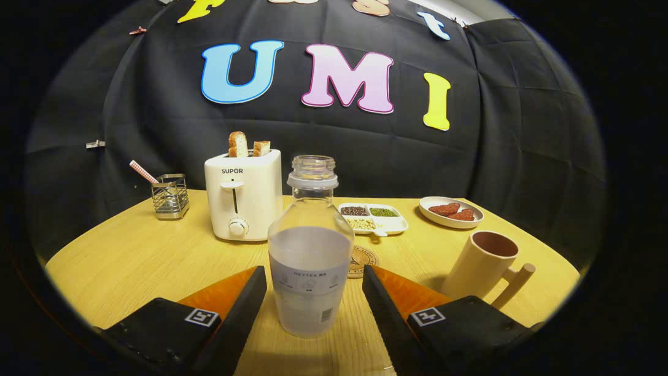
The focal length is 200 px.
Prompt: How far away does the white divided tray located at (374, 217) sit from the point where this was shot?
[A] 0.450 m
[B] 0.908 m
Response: [A]

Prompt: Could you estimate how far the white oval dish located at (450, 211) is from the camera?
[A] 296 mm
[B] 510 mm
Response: [B]

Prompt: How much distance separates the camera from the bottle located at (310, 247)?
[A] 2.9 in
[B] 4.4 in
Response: [B]

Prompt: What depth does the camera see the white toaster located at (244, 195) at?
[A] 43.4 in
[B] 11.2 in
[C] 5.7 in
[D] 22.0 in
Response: [B]

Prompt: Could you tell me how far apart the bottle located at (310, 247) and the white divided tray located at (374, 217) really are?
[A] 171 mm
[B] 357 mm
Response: [B]

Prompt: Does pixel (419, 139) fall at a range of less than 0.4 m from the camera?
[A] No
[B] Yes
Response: [A]

